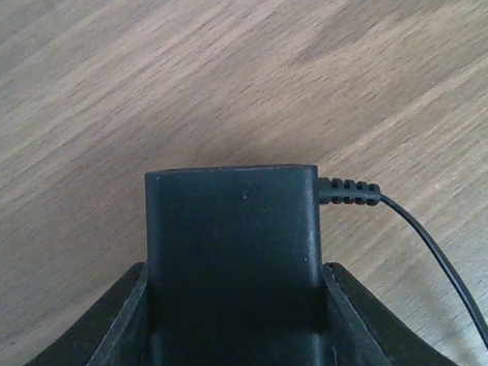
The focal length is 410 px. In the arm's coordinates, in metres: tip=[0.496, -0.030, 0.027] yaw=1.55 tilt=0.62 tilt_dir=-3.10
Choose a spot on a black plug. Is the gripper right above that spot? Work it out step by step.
Black plug: at (235, 254)
Going straight down, the gripper lands at: (240, 289)
Offset right in the image: about 0.000 m
Offset up in the image: about 0.009 m
Image right, in the arm's axes = (cos(yaw), sin(yaw)) = (cos(1.55), sin(1.55)) = (0.021, 1.000)
Image up, in the arm's axes = (-sin(yaw), cos(yaw)) = (-1.000, 0.021)
Move = offset right * image right + offset up * image up = 0.000 * (0.021, 1.000) + 0.009 * (-1.000, 0.021) = (-0.009, 0.000) m
New position = tip + move = (0.496, -0.030) + (-0.009, 0.000) = (0.487, -0.030) m
Distance to move = sqrt((-0.009)^2 + 0.000^2) = 0.009 m
Lined up (within 0.02 m)? 0.009 < 0.02, so yes
